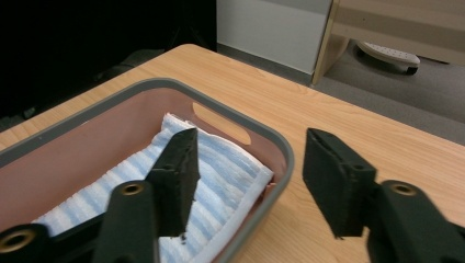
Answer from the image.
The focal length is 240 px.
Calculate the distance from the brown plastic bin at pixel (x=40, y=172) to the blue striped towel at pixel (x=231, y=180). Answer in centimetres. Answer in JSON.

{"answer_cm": 17.8}

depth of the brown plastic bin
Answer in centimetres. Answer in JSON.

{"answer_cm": 21.8}

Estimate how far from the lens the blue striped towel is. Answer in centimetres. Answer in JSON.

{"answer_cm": 23.3}

